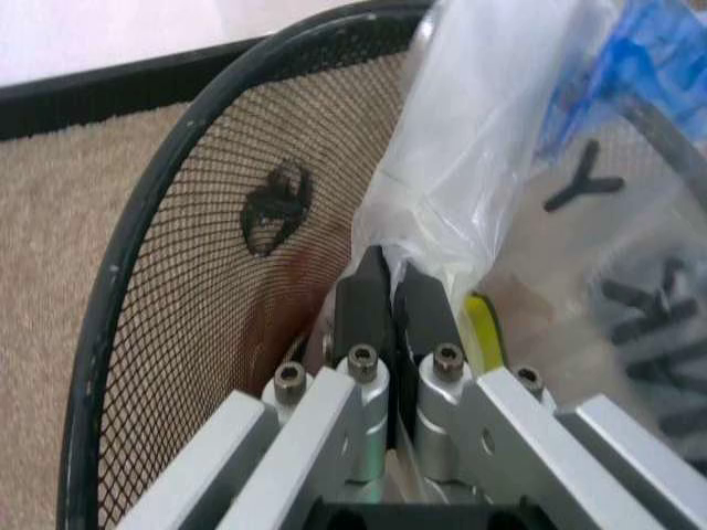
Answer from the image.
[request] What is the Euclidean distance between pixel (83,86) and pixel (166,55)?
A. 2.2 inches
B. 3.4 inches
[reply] B
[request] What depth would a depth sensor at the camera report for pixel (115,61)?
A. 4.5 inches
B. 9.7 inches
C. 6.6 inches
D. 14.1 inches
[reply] D
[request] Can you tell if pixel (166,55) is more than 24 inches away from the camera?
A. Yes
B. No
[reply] B
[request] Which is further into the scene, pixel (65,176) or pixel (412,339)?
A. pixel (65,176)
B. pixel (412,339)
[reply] A
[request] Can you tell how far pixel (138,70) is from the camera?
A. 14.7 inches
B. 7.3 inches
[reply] A
